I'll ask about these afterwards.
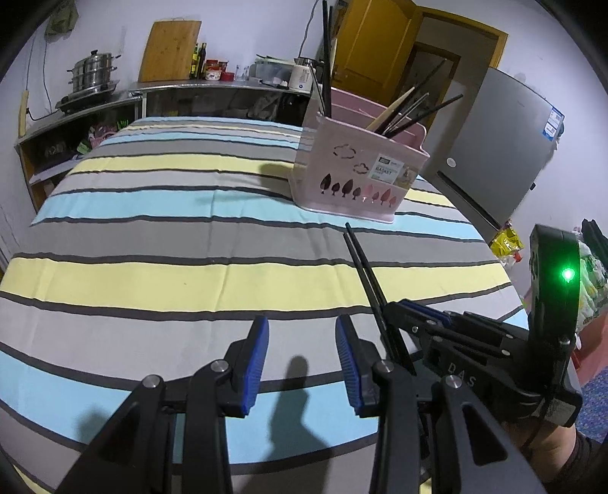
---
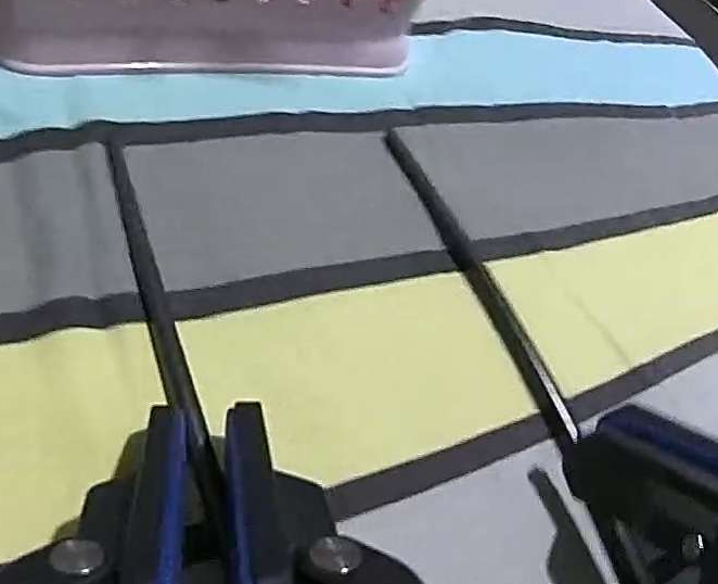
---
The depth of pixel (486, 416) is 15.9 cm.
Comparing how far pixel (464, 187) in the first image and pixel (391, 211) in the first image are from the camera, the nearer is pixel (391, 211) in the first image.
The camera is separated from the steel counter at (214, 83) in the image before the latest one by 89.6 cm.
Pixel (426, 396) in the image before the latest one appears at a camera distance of 6.4 cm.
